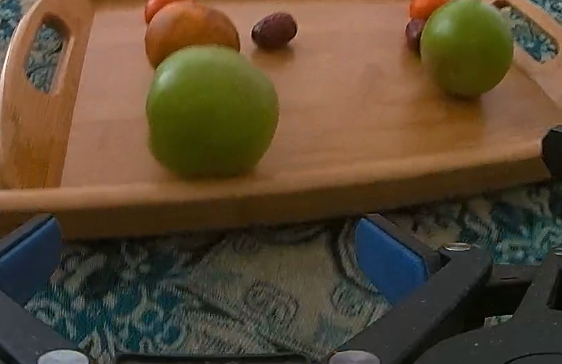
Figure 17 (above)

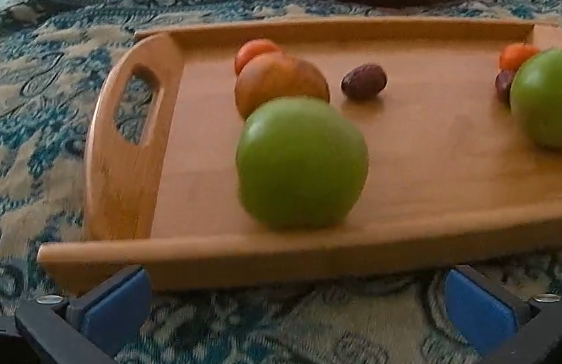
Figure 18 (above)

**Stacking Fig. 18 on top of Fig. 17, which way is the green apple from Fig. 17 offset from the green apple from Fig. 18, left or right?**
left

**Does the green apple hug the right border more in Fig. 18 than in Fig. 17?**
yes

